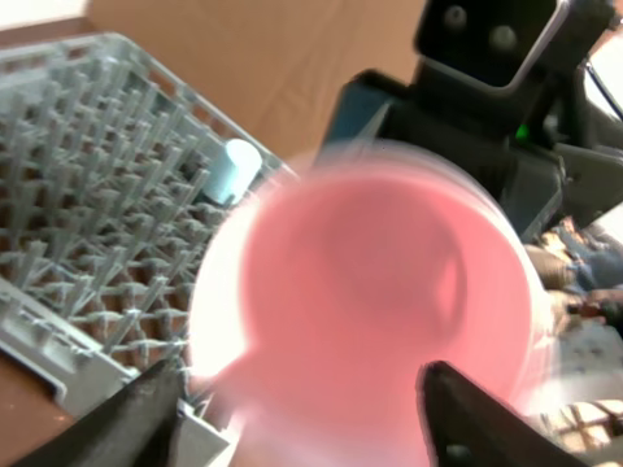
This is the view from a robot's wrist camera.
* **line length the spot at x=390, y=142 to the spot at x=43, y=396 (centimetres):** 39.7
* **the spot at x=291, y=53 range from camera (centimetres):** 81.2
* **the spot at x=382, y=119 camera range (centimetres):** 17.8
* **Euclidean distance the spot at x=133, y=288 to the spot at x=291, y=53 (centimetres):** 54.8
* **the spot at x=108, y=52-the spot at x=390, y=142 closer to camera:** spot at x=390, y=142
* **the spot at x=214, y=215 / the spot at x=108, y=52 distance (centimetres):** 32.2
